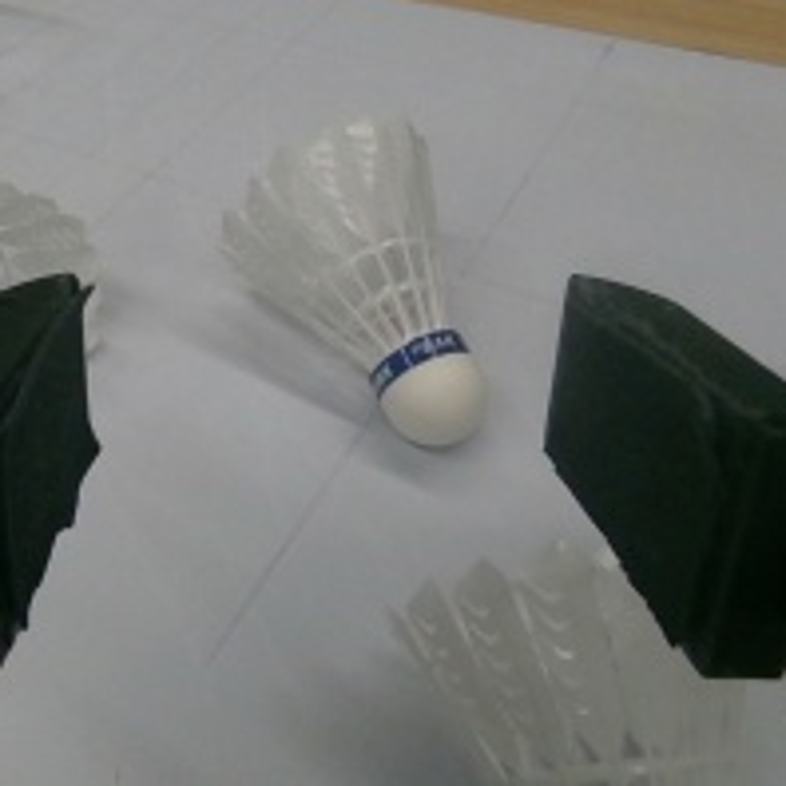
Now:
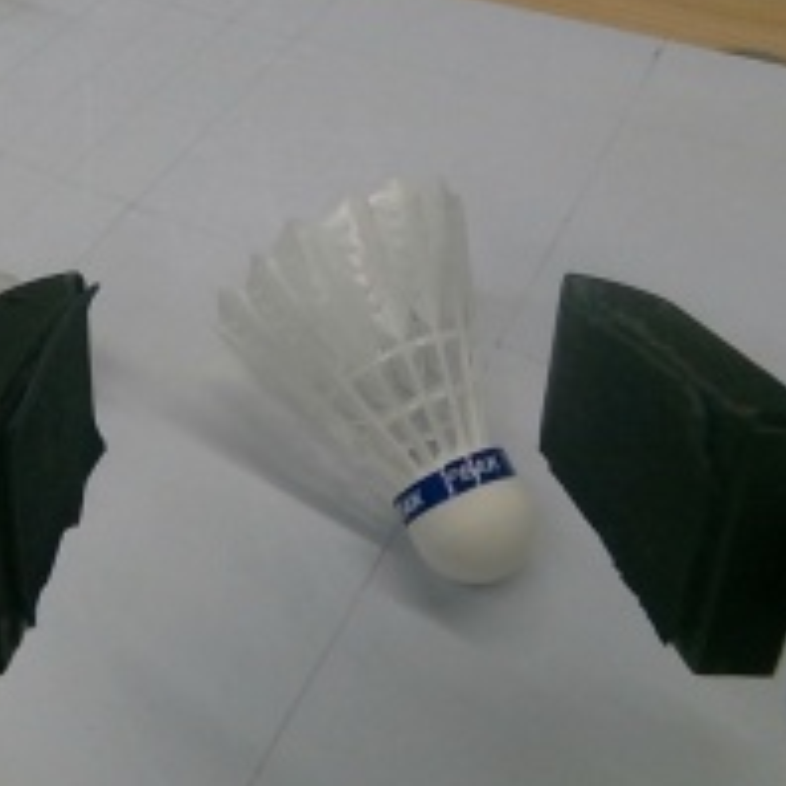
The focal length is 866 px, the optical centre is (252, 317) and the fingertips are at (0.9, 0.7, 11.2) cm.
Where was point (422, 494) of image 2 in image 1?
[391, 366]
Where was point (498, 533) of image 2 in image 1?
[455, 402]
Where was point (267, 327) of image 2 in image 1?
[262, 237]
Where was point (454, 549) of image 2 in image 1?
[418, 416]
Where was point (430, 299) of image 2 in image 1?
[397, 211]
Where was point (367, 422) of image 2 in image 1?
[345, 312]
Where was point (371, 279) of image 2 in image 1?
[346, 193]
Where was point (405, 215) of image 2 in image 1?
[376, 143]
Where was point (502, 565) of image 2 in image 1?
[459, 429]
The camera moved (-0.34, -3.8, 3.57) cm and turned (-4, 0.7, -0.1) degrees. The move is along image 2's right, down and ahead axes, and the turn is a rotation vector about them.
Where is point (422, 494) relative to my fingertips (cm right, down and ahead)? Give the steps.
Match in image 1: (391, 366)
Lens distortion: small
Corrected for the turn = (391, 366) rotated by (4, -0.7, 0.1) degrees = (380, 306)
Parallax in y = 306 − 494 = -188 px
Pixels from centre = 306 − 317 = -11 px
Depth = (focal length × move down − pixels from centre × move ahead) / parallax = (866 × (-3.8) − (-11) × 3.57) / (-188) = (-3290.8 − (-39.27)) / (-188) = -3251.53 / (-188) = 17.3 cm
Right of the camera = (x − centre x) × depth / focal length = (422 − 252) × 17.3 / 866 = 3.4 cm
Down from the camera = (y − centre y) × depth / focal length = (494 − 317) × 17.3 / 866 = 3.5 cm
Offset = (right, down, depth) − fingertips = (3.4, 3.5, 17.3) − (0.9, 0.7, 11.2) = (2.5, 2.8, 6.1) cm
Between the fingers? no
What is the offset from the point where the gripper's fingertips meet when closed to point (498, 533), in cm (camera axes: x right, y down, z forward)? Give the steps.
Match in image 1: (455, 402)
Lens distortion: small
Corrected for the turn = (455, 402) rotated by (4, -0.7, 0.1) degrees = (443, 341)
Parallax in y = 341 − 533 = -192 px
Pixels from centre = 341 − 317 = 24 px
Depth = (focal length × move down − pixels from centre × move ahead) / parallax = (866 × (-3.8) − 24 × 3.57) / (-192) = (-3290.8 − 85.68) / (-192) = -3376.48 / (-192) = 17.6 cm
Right of the camera = (x − centre x) × depth / focal length = (498 − 252) × 17.6 / 866 = 5.0 cm
Down from the camera = (y − centre y) × depth / focal length = (533 − 317) × 17.6 / 866 = 4.4 cm
Offset = (right, down, depth) − fingertips = (5.0, 4.4, 17.6) − (0.9, 0.7, 11.2) = (4.1, 3.7, 6.4) cm
Between the fingers? no
